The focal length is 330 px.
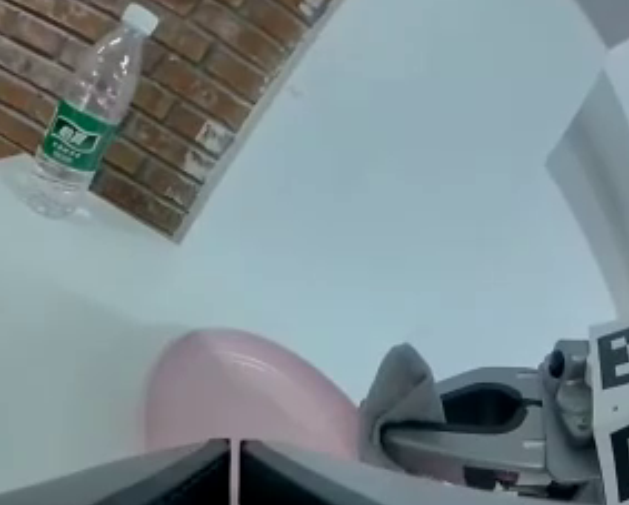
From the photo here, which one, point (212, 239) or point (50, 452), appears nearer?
point (50, 452)

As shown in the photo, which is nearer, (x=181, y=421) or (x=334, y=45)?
(x=181, y=421)

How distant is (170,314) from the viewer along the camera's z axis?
301 mm

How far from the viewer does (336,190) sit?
473 millimetres

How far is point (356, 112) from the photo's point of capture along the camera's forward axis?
44.2 cm

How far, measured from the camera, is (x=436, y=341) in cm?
61.6

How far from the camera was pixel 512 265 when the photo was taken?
62.4 cm

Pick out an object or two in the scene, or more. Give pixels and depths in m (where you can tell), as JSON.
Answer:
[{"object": "plate", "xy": [238, 383], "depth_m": 0.271}, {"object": "water bottle", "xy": [81, 119]}]

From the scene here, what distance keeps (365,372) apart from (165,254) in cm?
36.7

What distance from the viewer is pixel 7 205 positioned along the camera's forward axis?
243 millimetres

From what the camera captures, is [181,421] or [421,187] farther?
[421,187]

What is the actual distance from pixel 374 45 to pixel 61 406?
50.3 centimetres

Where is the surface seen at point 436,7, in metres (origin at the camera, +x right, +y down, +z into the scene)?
(0.178, -0.329, 0.414)

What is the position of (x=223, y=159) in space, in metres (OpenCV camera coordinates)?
(-0.144, -0.156, 0.531)

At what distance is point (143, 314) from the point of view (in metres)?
0.271

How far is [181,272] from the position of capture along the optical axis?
0.388 meters

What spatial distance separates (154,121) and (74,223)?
31.6 centimetres

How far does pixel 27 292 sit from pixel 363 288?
454mm
